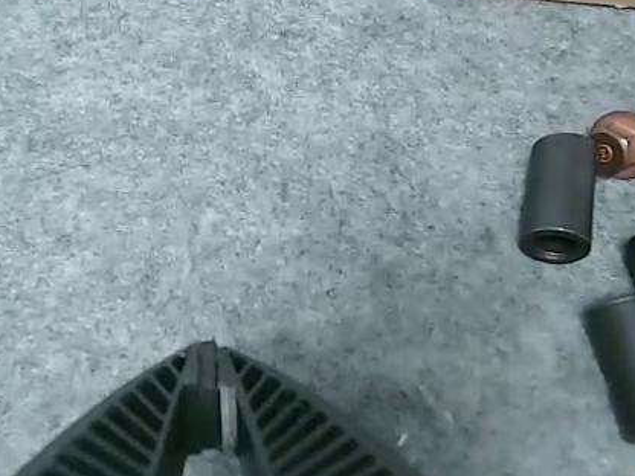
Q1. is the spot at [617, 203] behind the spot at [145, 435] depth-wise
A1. Yes

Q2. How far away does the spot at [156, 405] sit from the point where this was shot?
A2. 11.4 centimetres

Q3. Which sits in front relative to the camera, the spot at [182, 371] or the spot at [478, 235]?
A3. The spot at [182, 371]

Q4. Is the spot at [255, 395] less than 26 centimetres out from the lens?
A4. Yes

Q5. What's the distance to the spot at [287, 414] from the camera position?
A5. 10.9 centimetres

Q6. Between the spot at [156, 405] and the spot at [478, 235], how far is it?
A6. 12.1 centimetres

